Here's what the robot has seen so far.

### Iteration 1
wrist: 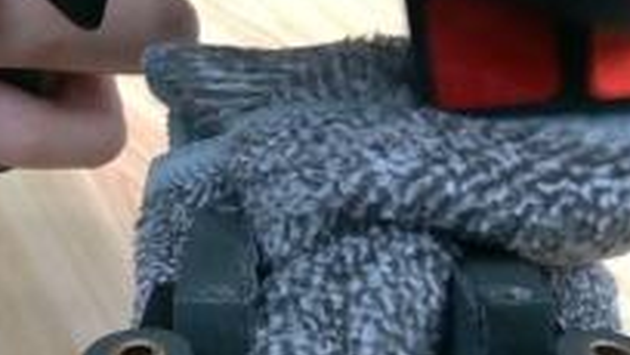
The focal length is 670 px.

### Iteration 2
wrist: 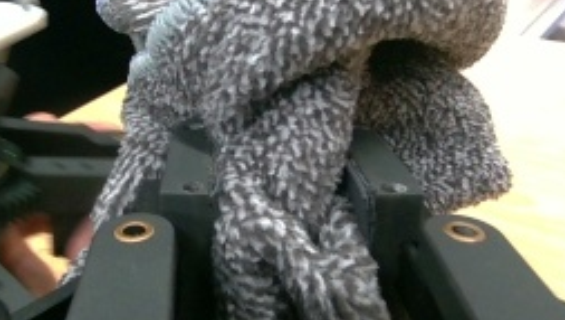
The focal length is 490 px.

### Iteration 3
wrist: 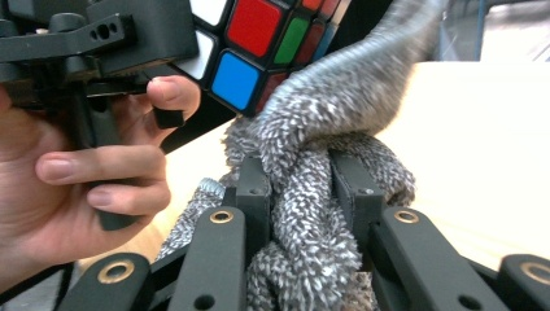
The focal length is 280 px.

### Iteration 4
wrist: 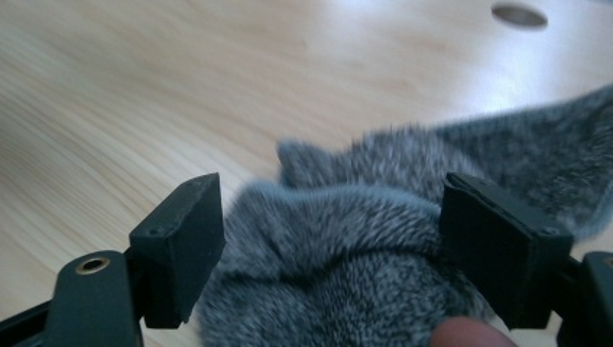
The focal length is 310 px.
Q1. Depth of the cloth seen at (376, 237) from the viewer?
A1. About 100 millimetres from the camera.

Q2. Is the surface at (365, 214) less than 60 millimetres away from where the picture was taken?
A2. no

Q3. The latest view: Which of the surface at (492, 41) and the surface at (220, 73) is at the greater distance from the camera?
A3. That's the surface at (492, 41).

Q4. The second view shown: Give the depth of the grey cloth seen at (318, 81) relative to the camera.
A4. Around 83 millimetres.

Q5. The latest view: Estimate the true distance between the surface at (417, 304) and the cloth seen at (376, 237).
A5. I'd say 22 millimetres.

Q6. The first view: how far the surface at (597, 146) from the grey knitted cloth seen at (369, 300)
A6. The distance is about 36 millimetres.

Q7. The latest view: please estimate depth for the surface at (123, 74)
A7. It's about 218 millimetres away.

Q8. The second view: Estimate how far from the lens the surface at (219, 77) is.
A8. Somewhere near 83 millimetres.

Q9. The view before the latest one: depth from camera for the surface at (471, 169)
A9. It's 252 millimetres away.

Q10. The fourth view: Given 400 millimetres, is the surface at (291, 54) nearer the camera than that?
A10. yes

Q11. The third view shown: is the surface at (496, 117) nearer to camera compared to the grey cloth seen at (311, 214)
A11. no

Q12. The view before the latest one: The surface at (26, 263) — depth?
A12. That's 163 millimetres.

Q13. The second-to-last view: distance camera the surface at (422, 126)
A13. It's about 333 millimetres away.

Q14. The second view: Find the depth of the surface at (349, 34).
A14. Somewhere near 80 millimetres.

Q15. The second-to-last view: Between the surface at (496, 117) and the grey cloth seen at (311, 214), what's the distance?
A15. Straight line: 334 millimetres.

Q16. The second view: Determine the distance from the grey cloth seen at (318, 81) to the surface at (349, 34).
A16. Roughly 9 millimetres in a straight line.

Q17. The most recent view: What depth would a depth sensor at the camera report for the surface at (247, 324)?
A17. It's 100 millimetres away.

